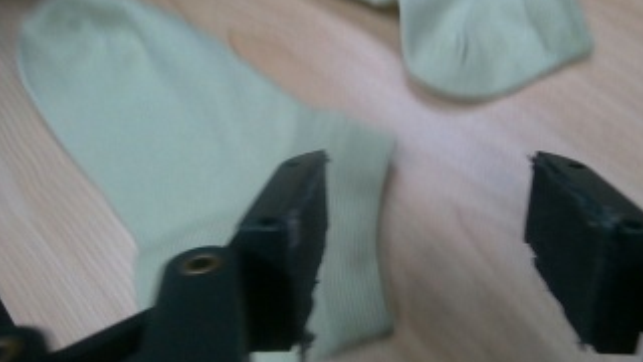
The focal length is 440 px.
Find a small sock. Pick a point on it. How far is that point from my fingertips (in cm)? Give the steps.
Where the fingertips would meet: pixel (419, 192), depth: about 11.2 cm
Small sock: pixel (177, 127), depth: about 16.7 cm
Ahead = object depth - fingertip depth = 16.7 - 11.2 = 5.5 cm
Right of the fingertips: about -8.8 cm
Down from the fingertips: about -2.1 cm
Straight-line distance = sqrt(ahead^2 + right^2 + down^2) = sqrt(5.5^2 + (-8.8)^2 + (-2.1)^2) = 10.6 cm
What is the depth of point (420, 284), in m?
0.137
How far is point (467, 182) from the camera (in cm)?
15.1
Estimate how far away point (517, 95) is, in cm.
16.4
